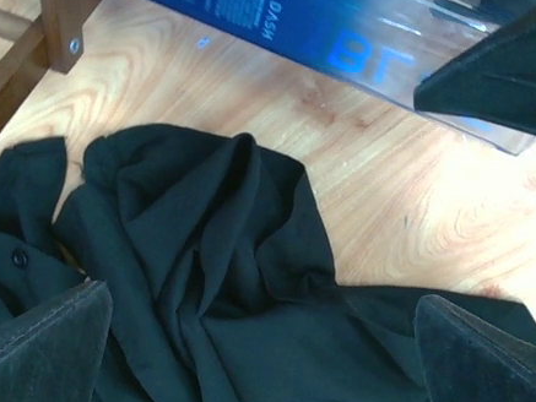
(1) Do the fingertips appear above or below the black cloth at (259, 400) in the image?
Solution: above
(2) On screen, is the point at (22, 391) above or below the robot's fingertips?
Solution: below
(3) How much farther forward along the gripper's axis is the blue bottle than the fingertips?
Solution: roughly 0.138 m
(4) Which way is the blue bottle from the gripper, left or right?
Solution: right
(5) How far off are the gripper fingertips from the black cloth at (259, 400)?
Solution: roughly 0.169 m
